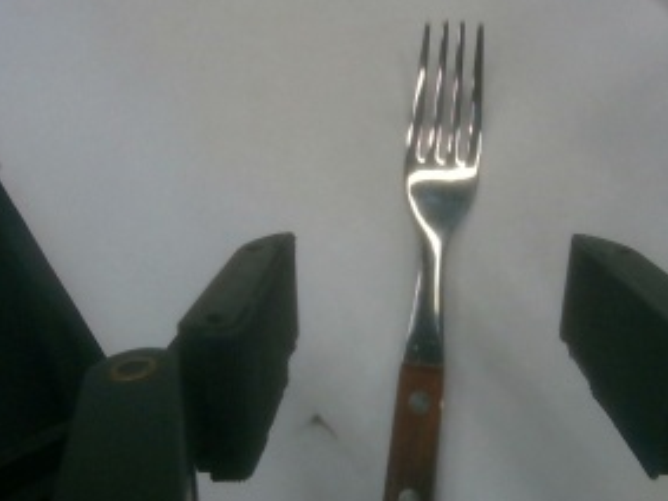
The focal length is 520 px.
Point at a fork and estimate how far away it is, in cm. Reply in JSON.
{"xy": [442, 145], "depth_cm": 17.1}
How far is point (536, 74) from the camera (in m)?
0.174
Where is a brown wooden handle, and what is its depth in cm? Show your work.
Position in the image: (421, 426)
Edges: (392, 439), (437, 444)
Span in the image = √((437 − 392)² + (444 − 439)²) = 45 px
Real span ≈ 1.3 cm
Depth = focal length × real span / span in the image = 520 × 1.3 / 45 = 15.0 cm
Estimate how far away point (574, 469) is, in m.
0.150
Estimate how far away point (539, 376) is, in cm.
15.6
